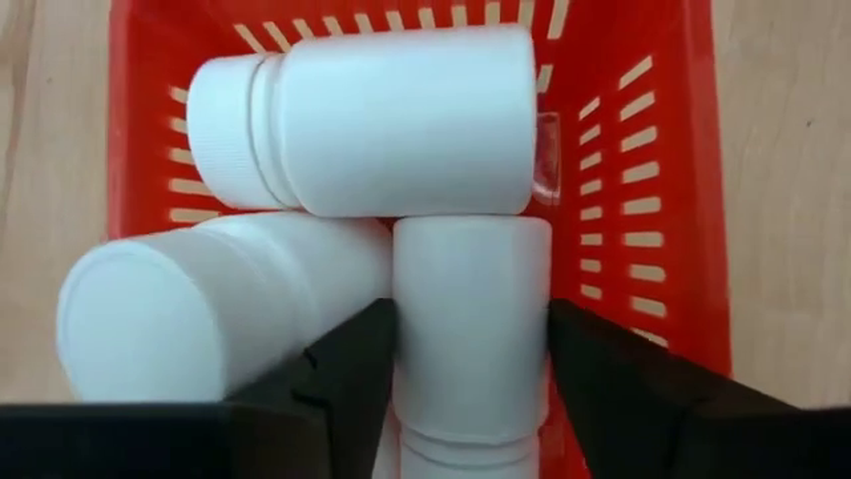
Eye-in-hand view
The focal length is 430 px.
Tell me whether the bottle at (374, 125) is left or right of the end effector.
Left!

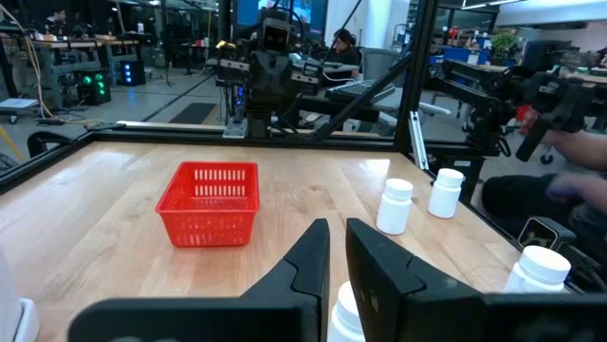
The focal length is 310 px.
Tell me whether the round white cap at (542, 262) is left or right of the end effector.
Right!

